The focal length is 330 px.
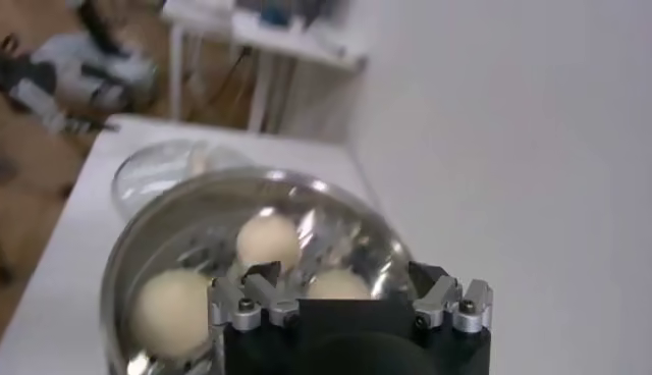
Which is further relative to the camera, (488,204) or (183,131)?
(183,131)

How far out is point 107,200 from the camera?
573 mm

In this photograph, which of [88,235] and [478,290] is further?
[88,235]

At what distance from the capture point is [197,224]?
15.80 inches

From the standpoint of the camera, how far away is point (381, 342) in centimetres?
13.3

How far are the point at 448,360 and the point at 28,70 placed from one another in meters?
0.556

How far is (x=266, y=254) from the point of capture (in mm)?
365

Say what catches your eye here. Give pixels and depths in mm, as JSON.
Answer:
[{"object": "basket", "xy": [127, 260], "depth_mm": 307}]

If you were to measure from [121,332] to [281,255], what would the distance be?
15.9 cm

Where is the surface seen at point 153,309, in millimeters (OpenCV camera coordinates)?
(-149, 102, 280)

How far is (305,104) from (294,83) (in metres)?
0.229

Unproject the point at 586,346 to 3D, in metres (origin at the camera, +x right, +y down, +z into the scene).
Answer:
(0.284, 0.175, 0.366)

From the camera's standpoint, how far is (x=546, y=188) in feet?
1.379

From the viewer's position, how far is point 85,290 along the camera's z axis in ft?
1.487

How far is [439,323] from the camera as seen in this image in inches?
5.92

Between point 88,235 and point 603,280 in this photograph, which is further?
point 88,235

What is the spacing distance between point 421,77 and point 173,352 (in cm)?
62.4

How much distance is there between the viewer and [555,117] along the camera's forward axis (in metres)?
0.417
